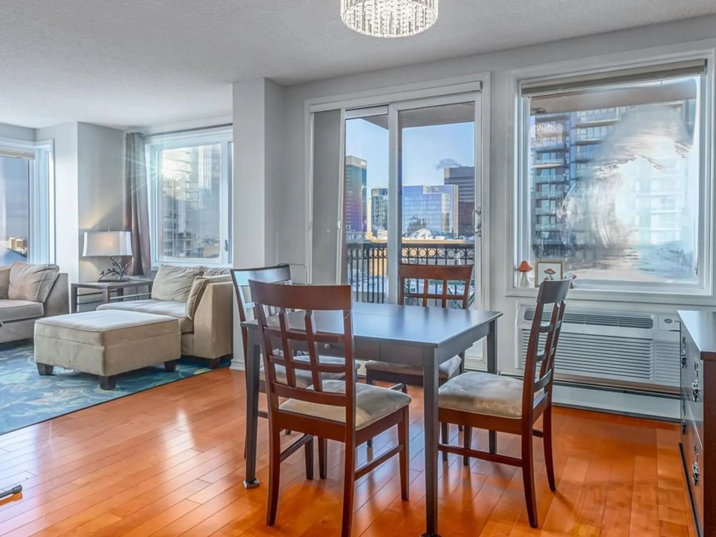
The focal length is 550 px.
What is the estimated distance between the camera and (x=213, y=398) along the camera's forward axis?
3895mm

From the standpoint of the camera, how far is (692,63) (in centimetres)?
321

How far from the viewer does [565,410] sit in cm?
359

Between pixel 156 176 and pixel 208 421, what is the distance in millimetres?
4203

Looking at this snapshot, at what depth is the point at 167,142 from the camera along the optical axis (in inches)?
259

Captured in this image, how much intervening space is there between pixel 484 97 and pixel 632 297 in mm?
1682

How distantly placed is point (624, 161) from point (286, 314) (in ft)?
8.21

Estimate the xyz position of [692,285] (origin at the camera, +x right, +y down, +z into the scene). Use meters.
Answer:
(2.07, 0.10, 3.33)

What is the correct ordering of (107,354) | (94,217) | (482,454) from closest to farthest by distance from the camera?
(482,454) → (107,354) → (94,217)

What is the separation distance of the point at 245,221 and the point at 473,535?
3269 millimetres

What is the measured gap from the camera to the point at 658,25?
328 cm

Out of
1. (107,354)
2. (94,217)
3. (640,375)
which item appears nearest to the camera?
(640,375)

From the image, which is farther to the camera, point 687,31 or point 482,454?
point 687,31

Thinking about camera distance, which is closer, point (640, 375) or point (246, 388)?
point (246, 388)

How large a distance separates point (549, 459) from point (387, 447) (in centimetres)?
91

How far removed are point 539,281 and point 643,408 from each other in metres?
1.01

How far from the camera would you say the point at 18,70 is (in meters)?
4.41

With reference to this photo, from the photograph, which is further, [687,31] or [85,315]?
[85,315]

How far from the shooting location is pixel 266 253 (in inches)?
182

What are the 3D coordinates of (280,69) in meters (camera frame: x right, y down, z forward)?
(-0.59, -1.55, 4.32)

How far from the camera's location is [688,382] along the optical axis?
7.52ft

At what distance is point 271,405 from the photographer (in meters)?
2.19

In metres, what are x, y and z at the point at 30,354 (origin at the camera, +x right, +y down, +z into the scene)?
(-3.01, 0.78, 5.30)
